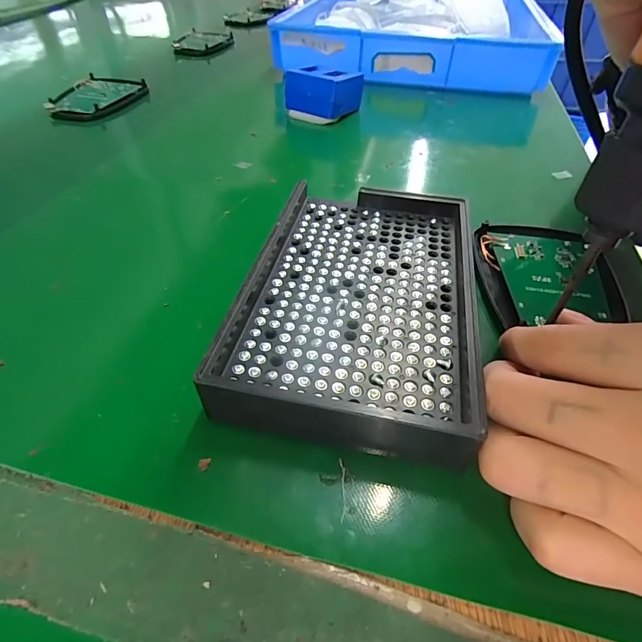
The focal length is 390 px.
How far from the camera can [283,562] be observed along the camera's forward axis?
0.110 m

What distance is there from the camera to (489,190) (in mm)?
430

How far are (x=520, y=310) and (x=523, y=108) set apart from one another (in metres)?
0.329

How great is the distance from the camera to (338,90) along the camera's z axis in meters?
0.319

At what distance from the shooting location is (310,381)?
13.5 cm

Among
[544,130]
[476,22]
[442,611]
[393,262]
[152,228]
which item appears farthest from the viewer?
[152,228]

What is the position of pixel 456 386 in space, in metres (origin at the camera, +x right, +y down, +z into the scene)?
(0.046, 0.022, 0.134)

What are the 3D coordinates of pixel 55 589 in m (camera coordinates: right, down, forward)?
(-0.070, 0.071, 0.104)

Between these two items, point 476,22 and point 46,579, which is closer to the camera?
point 46,579

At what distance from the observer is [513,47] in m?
0.362

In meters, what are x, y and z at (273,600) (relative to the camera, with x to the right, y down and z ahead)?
(-0.012, 0.074, 0.103)

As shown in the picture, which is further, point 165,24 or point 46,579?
point 165,24

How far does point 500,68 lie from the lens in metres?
0.382

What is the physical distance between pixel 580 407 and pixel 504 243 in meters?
0.124

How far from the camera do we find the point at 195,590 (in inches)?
4.10

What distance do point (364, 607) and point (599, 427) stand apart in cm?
7.6

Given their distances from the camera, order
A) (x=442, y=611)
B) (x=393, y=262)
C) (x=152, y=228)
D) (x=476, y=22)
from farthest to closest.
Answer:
(x=152, y=228) → (x=476, y=22) → (x=393, y=262) → (x=442, y=611)

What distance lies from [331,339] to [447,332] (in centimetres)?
4.5

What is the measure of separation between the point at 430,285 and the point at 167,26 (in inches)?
52.27

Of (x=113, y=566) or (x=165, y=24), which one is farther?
(x=165, y=24)

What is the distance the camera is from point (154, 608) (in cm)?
10.1

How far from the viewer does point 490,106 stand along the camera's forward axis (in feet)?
1.323
